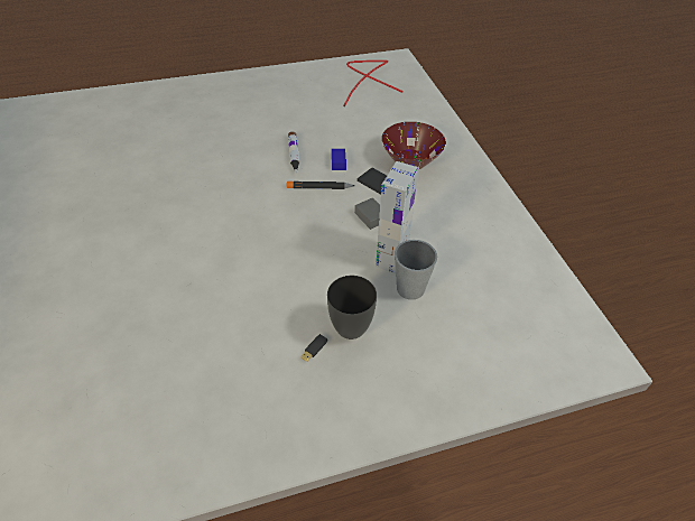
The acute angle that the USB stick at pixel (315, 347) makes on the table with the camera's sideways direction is 54°.
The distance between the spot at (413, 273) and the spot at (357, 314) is 4.6 inches.
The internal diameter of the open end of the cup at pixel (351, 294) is 2.7 inches.
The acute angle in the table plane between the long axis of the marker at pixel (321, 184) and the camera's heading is 90°.
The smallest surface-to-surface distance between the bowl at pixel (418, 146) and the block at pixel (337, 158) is 3.1 inches.
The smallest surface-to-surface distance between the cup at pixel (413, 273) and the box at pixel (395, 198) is 0.2 inches.
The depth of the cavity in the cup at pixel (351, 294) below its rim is 3.0 inches.
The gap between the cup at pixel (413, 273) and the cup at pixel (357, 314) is 2.2 inches.
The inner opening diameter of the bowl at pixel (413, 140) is 5.0 inches.
